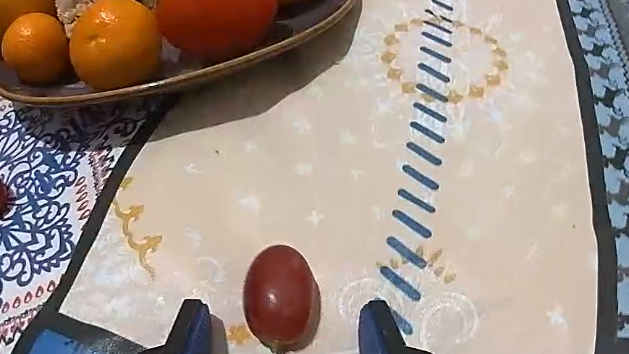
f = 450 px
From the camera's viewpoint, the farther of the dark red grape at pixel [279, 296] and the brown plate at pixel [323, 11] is the brown plate.
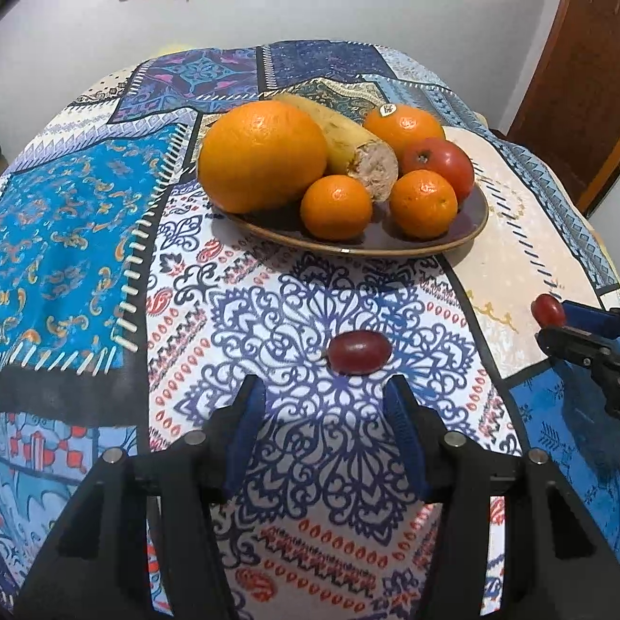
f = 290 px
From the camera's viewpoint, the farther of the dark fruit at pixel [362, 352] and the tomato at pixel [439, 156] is the tomato.
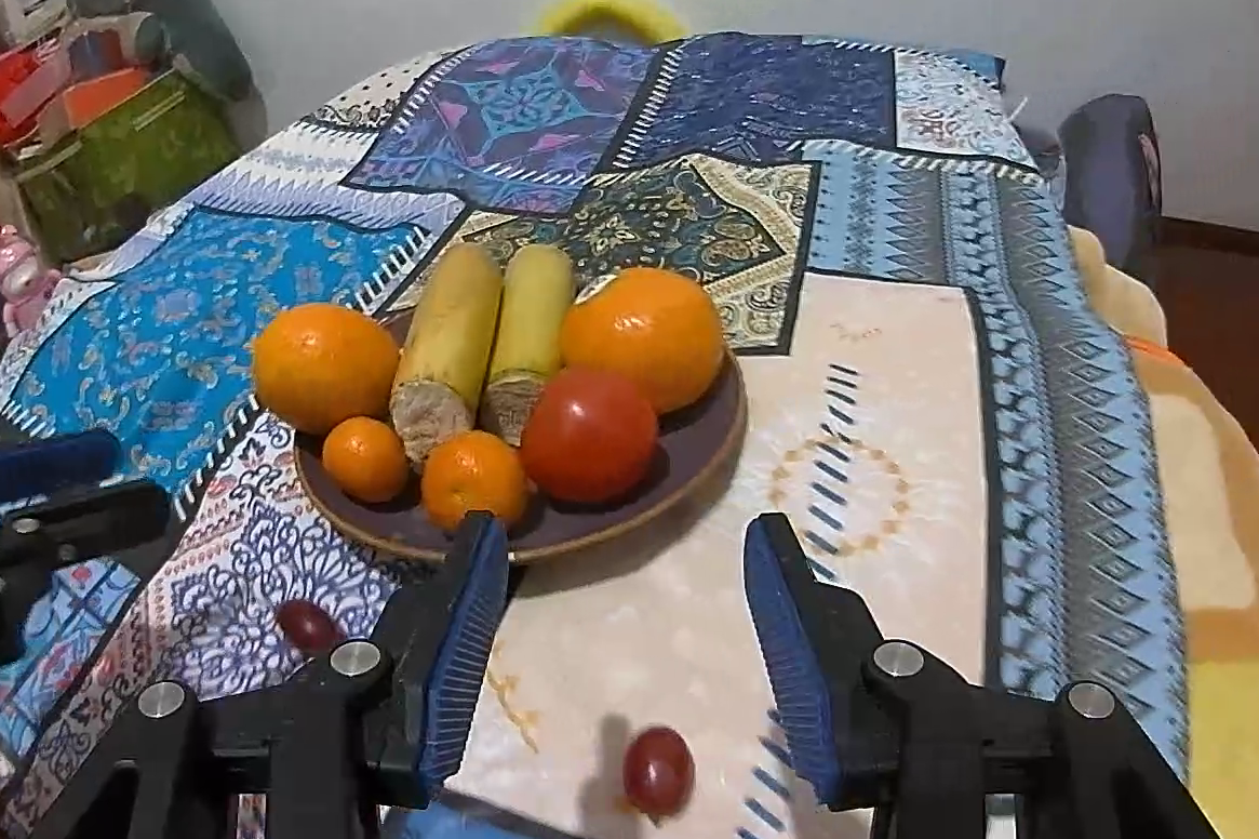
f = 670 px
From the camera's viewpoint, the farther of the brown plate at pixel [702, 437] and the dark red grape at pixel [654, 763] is the brown plate.
